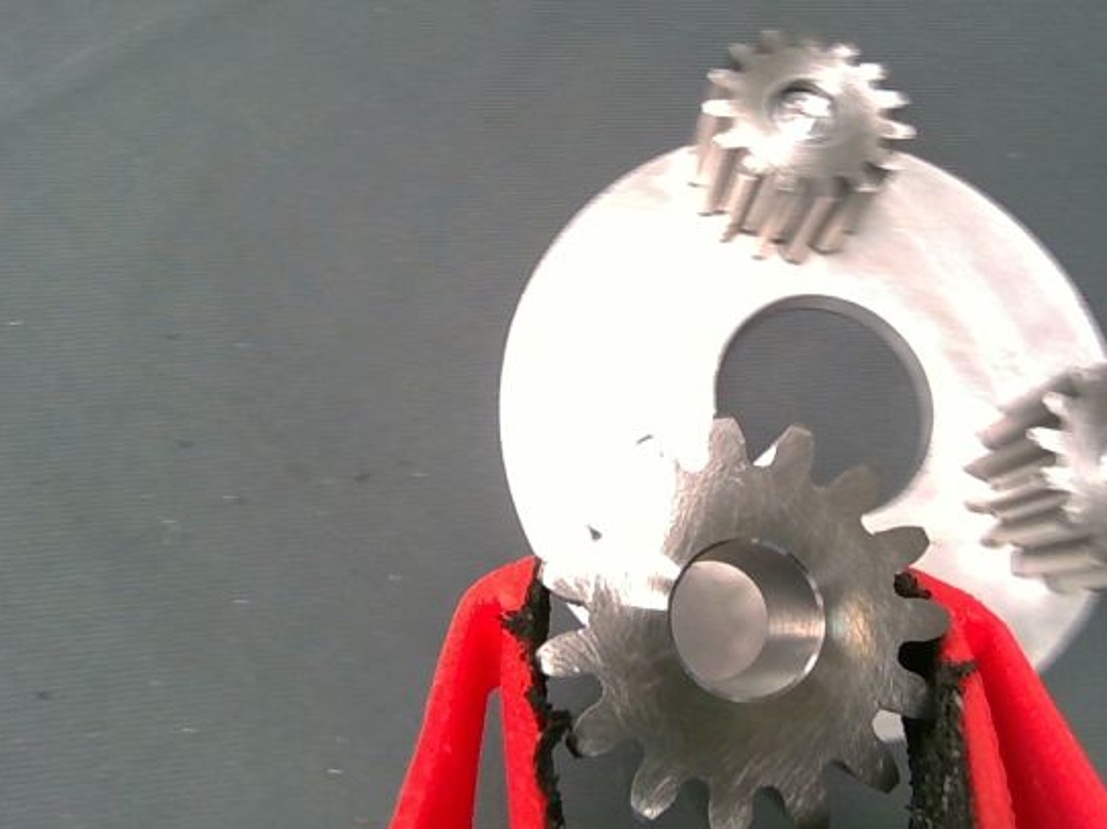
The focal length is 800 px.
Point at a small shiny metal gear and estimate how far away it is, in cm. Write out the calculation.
Position in the image: (734, 709)
Edges: (634, 505), (874, 785)
Apparent size = sqrt((874 - 634)^2 + (785 - 505)^2) = 369 px
Actual size ≈ 3.5 cm
Depth = focal length * actual size / apparent size = 800 * 3.5 / 369 = 7.6 cm
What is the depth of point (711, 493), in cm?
8.1
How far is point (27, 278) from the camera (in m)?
0.168
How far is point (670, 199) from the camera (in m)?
0.182
